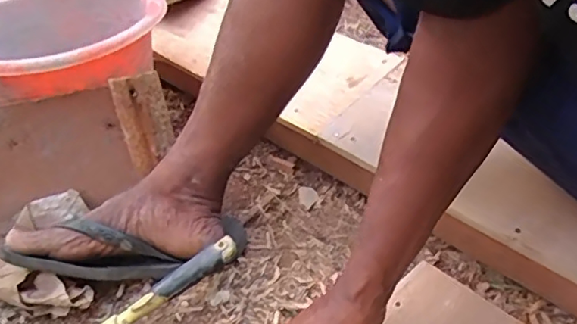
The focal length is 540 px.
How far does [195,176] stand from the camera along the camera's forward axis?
0.610 m

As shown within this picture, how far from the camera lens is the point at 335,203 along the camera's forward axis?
0.700m

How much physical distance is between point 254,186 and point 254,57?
0.230m

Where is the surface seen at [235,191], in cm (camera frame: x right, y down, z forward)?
(-7.1, 4.2, 74.7)

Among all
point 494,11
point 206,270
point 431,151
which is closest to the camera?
point 494,11

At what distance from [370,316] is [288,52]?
11.22 inches

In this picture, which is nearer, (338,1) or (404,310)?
(404,310)

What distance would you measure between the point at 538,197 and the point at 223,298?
0.349 metres

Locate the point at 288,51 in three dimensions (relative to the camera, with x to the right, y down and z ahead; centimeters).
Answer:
(0.1, -11.3, 57.7)

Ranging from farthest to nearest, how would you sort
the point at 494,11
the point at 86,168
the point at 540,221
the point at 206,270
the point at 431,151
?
the point at 86,168, the point at 206,270, the point at 540,221, the point at 431,151, the point at 494,11

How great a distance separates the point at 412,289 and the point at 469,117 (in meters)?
0.220

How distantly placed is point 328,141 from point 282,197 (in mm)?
106

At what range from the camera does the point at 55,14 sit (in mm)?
866

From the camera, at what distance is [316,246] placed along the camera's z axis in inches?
25.47

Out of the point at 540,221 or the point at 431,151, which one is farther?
the point at 540,221

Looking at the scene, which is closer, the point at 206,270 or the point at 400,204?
the point at 400,204

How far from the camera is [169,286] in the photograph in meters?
0.564

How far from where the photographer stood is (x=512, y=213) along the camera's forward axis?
1.752ft

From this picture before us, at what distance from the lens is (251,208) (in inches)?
28.10

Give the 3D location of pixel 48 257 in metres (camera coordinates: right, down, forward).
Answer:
(-0.253, 0.103, 0.583)

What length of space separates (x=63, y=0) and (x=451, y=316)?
740 mm

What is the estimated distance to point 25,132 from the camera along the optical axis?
26.92 inches

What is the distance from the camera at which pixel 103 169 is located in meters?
0.704
